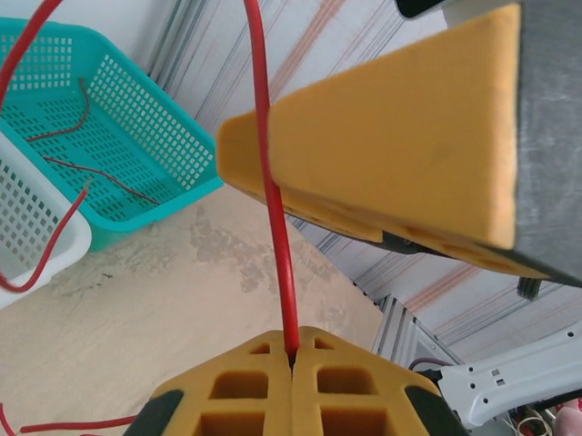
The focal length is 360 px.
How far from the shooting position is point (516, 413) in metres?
0.725

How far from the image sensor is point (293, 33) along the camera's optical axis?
66.2 centimetres

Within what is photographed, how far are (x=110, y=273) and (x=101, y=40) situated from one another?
392 mm

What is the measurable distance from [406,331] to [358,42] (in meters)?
0.567

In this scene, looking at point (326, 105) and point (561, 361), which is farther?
point (561, 361)

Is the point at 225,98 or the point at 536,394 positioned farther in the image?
the point at 225,98

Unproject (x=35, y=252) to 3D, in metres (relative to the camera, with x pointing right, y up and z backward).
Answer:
(-0.262, -0.038, -0.364)

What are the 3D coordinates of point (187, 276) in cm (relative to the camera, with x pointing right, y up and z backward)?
(-14.2, -8.7, -50.7)

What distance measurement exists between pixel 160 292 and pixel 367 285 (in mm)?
482

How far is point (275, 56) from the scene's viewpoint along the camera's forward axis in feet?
2.269

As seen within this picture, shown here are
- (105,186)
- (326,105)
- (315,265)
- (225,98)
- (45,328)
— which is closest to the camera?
(326,105)

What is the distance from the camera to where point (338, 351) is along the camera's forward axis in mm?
77

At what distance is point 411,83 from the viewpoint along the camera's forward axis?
5.0 centimetres

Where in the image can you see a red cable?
(276, 206)

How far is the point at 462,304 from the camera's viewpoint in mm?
722

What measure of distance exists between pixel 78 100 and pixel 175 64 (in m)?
0.261

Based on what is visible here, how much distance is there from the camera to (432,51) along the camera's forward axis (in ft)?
0.158

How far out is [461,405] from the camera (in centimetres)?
40.2
